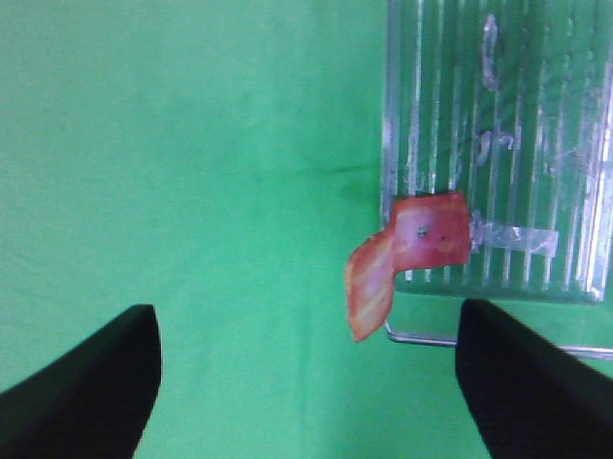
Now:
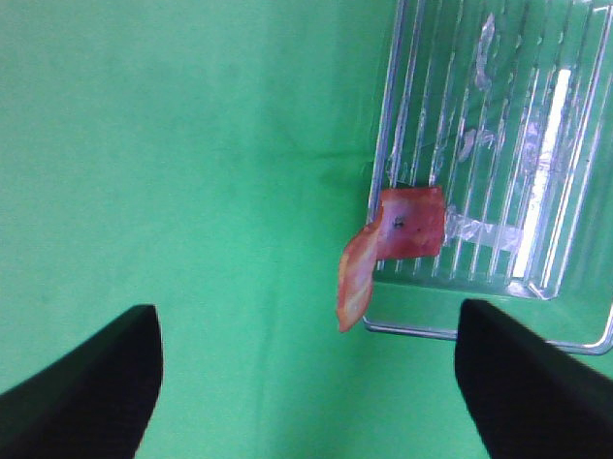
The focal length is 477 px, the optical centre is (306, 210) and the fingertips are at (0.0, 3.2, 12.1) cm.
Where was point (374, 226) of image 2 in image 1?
[384, 234]
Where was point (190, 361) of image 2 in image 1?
[232, 378]
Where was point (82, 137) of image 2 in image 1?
[121, 172]
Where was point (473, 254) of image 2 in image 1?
[505, 259]
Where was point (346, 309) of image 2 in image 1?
[359, 318]
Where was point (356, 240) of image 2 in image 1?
[362, 249]
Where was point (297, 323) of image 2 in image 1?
[332, 337]
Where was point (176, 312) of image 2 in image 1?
[215, 330]
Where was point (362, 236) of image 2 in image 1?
[368, 245]
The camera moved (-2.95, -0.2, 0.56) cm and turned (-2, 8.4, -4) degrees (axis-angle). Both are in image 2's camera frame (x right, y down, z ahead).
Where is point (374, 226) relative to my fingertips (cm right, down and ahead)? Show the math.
Same point in image 1: (384, 234)
Lens distortion: small
Without the rotation = (384, 234) rotated by (2, -8.4, 4) degrees = (312, 220)
Shift in x = 312 - 374 = -62 px
Pixels from centre = 312 - 306 = 6 px
Depth = (focal length * move right - pixels from centre * move ahead) / shift = (477 * (-2.95) - 6 * 0.56) / (-62) = (-1407.15 - 3.36) / (-62) = -1410.51 / (-62) = 22.8 cm
Right of the camera = (x - centre x) * depth / focal length = (374 - 306) * 22.8 / 477 = 3.3 cm
Down from the camera = (y - centre y) * depth / focal length = (226 - 210) * 22.8 / 477 = 0.8 cm
From the fingertips = (right, down, depth) - fingertips = (3.3, 0.8, 22.8) - (0.0, 3.2, 12.1) = (3.3, -2.4, 10.7) cm
Between the fingers? no
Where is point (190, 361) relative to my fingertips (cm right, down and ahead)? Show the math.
Same point in image 1: (232, 378)
Lens distortion: small
Without the rotation = (232, 378) rotated by (2, -8.4, 4) degrees = (148, 357)
Shift in x = 148 - 190 = -42 px
Pixels from centre = 148 - 306 = -158 px
Depth = (focal length * move right - pixels from centre * move ahead) / shift = (477 * (-2.95) - (-158) * 0.56) / (-42) = (-1407.15 - (-88.48)) / (-42) = -1318.67 / (-42) = 31.4 cm
Right of the camera = (x - centre x) * depth / focal length = (190 - 306) * 31.4 / 477 = -7.6 cm
Down from the camera = (y - centre y) * depth / focal length = (361 - 210) * 31.4 / 477 = 9.9 cm
From the fingertips = (right, down, depth) - fingertips = (-7.6, 9.9, 31.4) - (0.0, 3.2, 12.1) = (-7.6, 6.7, 19.3) cm
Between the fingers? no
